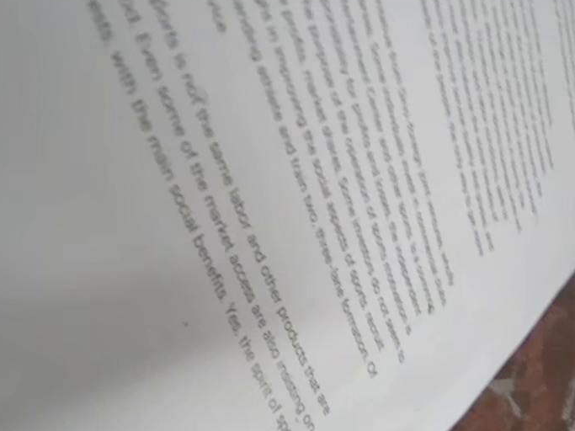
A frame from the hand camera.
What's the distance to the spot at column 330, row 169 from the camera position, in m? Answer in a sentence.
The spot at column 330, row 169 is at a depth of 0.141 m.
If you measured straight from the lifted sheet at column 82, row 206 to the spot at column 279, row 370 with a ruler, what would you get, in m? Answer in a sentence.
Going straight from the lifted sheet at column 82, row 206 to the spot at column 279, row 370 covers 0.056 m.
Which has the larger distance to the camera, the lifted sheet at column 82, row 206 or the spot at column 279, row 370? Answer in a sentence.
In this photo, of the lifted sheet at column 82, row 206 and the spot at column 279, row 370, the more distant one is the spot at column 279, row 370.
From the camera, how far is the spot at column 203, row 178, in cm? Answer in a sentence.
The distance between the lens and the spot at column 203, row 178 is 11.7 cm.
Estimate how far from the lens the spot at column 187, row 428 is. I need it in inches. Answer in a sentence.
In camera coordinates, the spot at column 187, row 428 has a depth of 4.3 in.
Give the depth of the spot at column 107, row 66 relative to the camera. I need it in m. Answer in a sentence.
In camera coordinates, the spot at column 107, row 66 has a depth of 0.105 m.
